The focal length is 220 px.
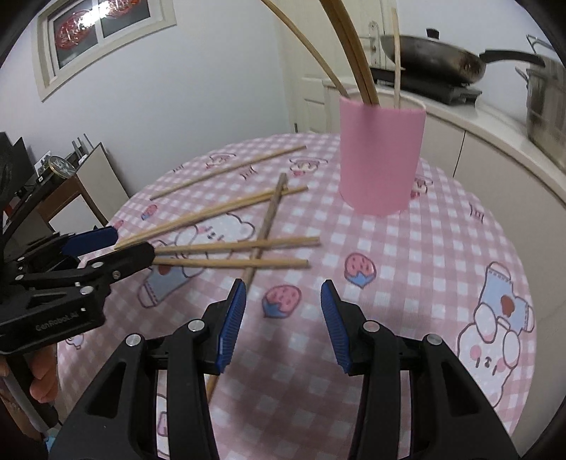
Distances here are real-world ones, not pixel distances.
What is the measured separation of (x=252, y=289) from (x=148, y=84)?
150.8 centimetres

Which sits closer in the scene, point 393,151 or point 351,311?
point 351,311

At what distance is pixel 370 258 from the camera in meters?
0.171

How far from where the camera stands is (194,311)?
0.158 metres

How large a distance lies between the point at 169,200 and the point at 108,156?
1.380 metres

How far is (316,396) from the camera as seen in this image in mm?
105

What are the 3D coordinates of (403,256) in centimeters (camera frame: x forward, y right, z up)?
(16.6, 10.4, -2.2)

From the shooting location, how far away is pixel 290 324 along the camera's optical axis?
0.470 feet

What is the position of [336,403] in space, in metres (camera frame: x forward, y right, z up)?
(0.099, 0.033, -0.105)

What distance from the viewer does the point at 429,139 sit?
328 mm

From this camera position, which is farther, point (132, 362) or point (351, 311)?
point (351, 311)

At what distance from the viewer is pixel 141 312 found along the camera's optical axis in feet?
0.525

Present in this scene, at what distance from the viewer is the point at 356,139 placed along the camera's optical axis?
163 mm

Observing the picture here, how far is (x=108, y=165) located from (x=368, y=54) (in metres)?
1.564

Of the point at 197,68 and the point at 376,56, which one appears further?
the point at 197,68

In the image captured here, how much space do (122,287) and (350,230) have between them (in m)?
0.242

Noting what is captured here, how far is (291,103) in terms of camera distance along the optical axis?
1.485 metres

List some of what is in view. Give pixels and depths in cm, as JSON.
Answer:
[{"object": "pink checked cloth", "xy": [442, 283], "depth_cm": 13.9}]
